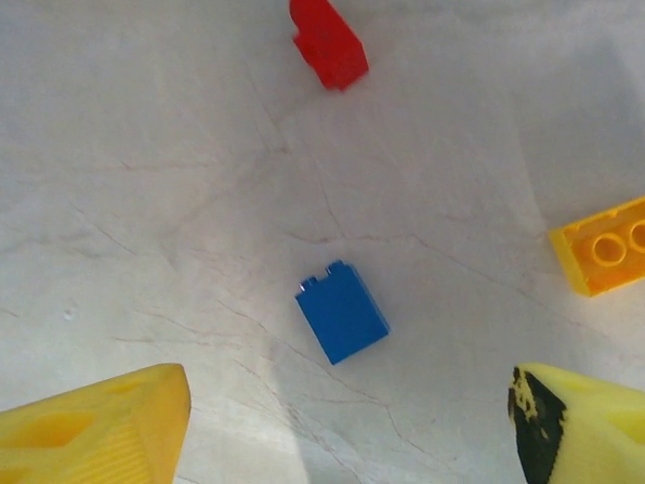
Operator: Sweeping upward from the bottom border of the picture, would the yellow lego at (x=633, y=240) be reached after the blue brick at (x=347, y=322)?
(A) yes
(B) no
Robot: (A) yes
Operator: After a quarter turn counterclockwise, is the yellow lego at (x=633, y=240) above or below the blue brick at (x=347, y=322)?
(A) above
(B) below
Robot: (A) above
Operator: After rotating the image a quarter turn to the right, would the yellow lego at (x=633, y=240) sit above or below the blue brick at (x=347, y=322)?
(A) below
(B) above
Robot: (A) below
